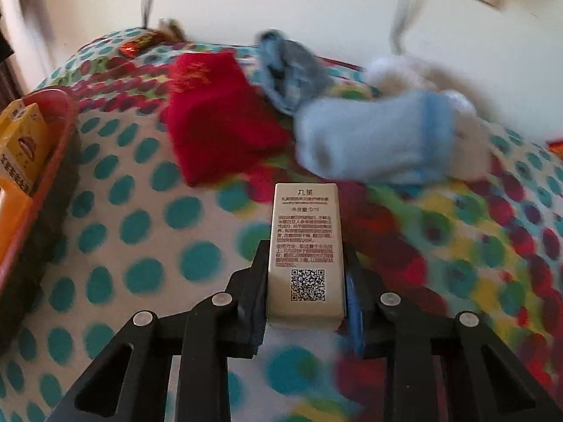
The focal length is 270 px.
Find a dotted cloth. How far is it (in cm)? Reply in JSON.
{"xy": [502, 234], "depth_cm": 14.3}
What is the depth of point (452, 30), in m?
0.195
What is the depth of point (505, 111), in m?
0.221
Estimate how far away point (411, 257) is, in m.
0.134
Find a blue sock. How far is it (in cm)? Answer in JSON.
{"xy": [376, 139], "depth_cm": 13.6}
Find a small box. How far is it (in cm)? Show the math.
Location: (306, 255)
Opposite edges: (269, 253), (343, 256)
Span in pixels = √((343 - 269)² + (256 - 253)²) = 74 px
True span ≈ 2.8 cm
Depth = focal length × true span / span in pixels = 270 × 2.8 / 74 = 10.2 cm
